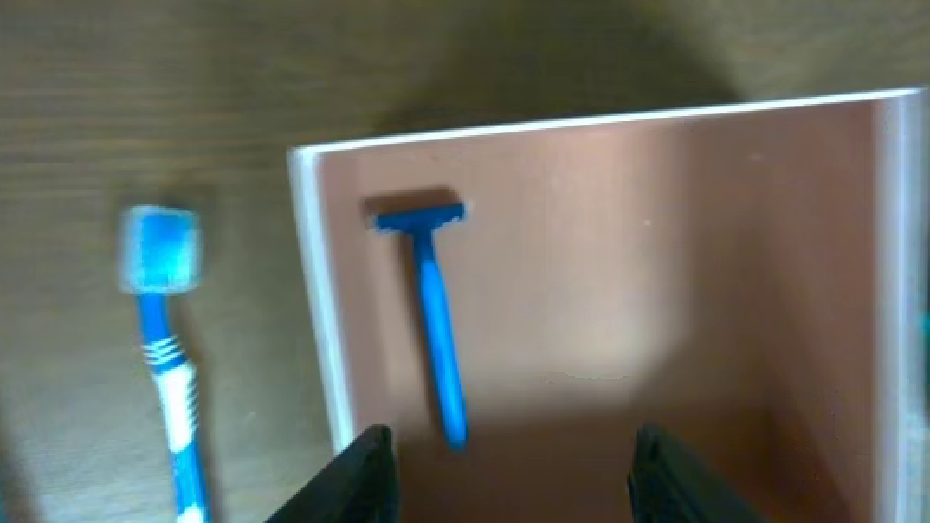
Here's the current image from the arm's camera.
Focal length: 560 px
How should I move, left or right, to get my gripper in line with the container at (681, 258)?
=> Hmm, right.
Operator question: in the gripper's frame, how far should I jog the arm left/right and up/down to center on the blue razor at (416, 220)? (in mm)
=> The alignment correction needed for the blue razor at (416, 220) in the tool frame is 47 millimeters to the left and 27 millimeters down.
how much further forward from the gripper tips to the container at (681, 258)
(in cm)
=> 17.6 centimeters in the pointing direction.
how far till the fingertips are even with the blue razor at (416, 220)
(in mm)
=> 166 millimeters ahead.
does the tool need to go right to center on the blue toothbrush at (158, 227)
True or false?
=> False.
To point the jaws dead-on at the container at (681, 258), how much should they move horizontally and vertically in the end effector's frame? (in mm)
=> To line the gripper up with the container at (681, 258) in its own frame, it should move 80 millimeters to the right and 51 millimeters down.
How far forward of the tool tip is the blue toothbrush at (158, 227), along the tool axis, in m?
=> 0.148 meters in the pointing direction.
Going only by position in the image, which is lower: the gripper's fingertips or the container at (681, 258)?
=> In the image, the gripper's fingertips appear lower than the container at (681, 258).
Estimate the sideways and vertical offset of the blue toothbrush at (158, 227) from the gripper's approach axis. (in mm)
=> Move the gripper 154 millimeters to the left and 23 millimeters down.
